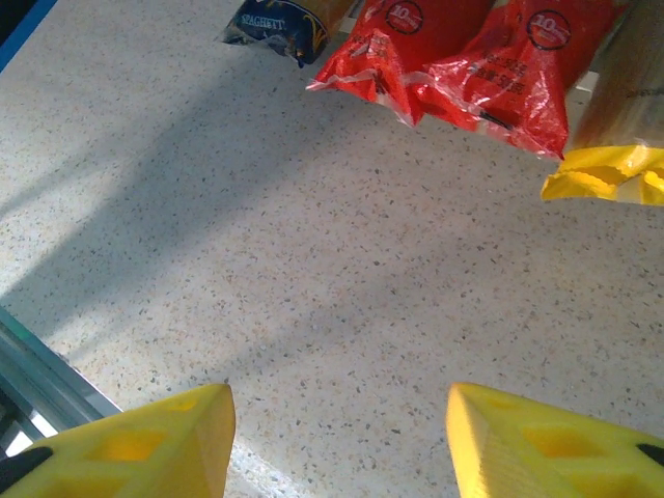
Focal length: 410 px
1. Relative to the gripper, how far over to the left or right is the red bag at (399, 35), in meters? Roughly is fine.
Right 0.03 meters.
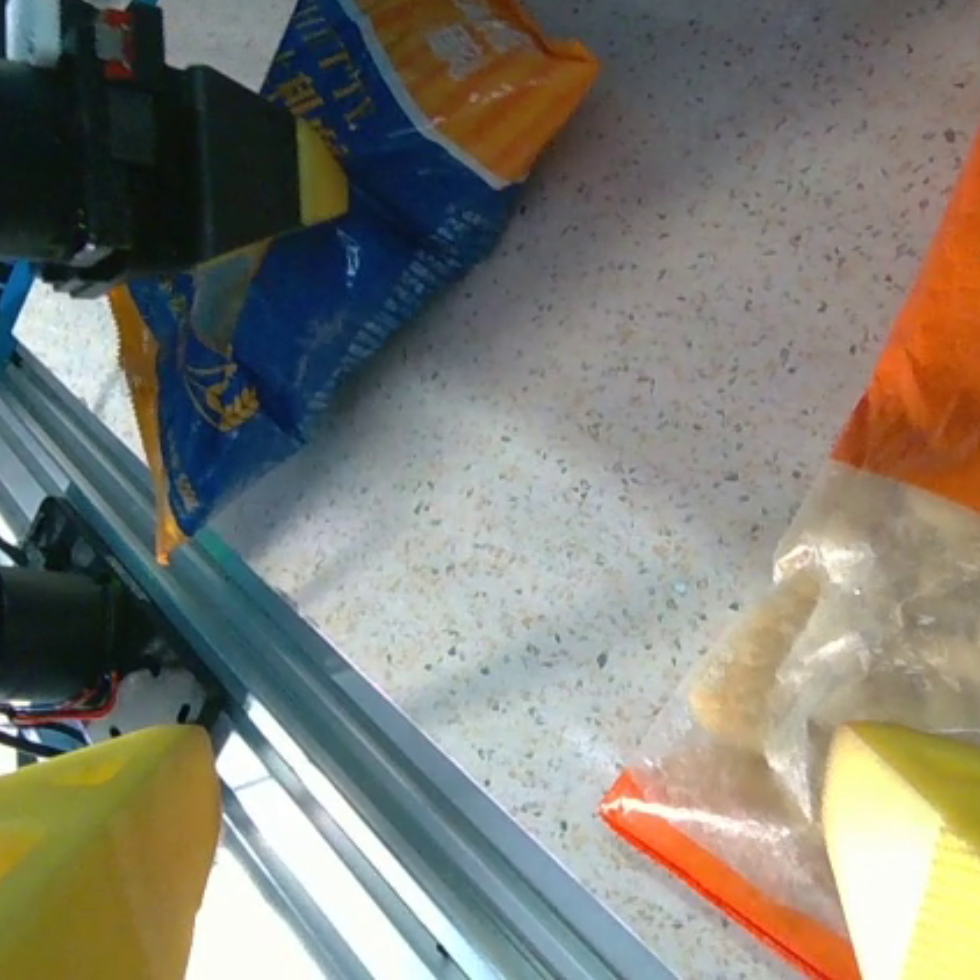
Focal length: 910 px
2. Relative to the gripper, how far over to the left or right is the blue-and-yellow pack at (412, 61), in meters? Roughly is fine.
Left 0.03 meters.
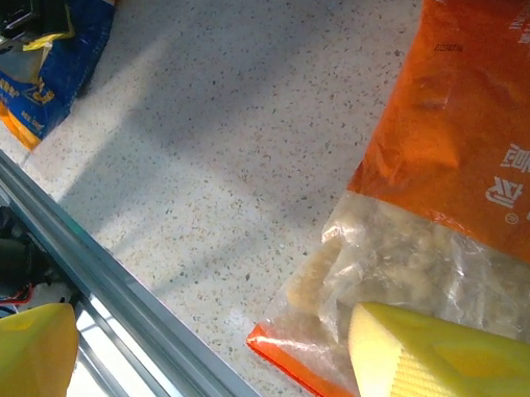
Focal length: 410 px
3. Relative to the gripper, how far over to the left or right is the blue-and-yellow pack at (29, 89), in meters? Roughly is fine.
Left 0.20 meters.
